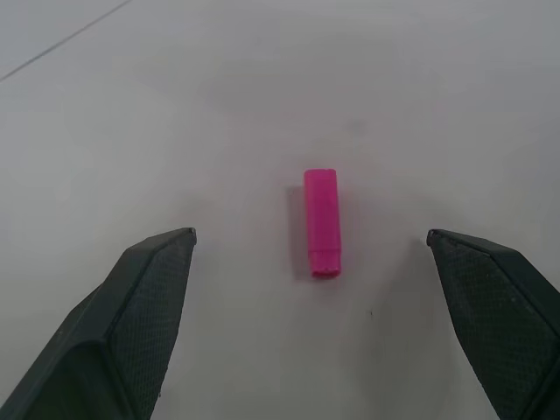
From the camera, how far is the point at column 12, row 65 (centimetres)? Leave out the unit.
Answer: 15.0
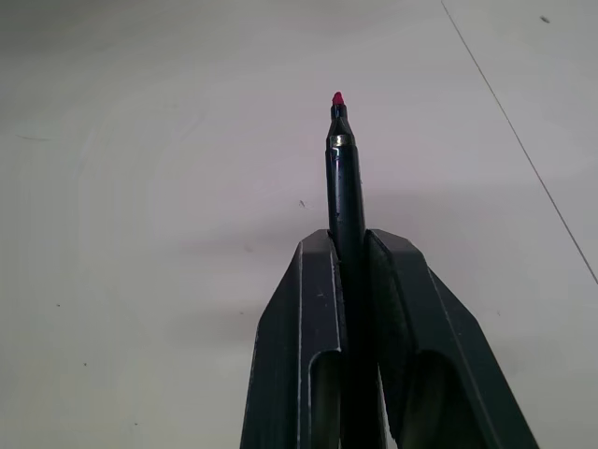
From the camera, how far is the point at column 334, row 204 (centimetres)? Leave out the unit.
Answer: 9.3
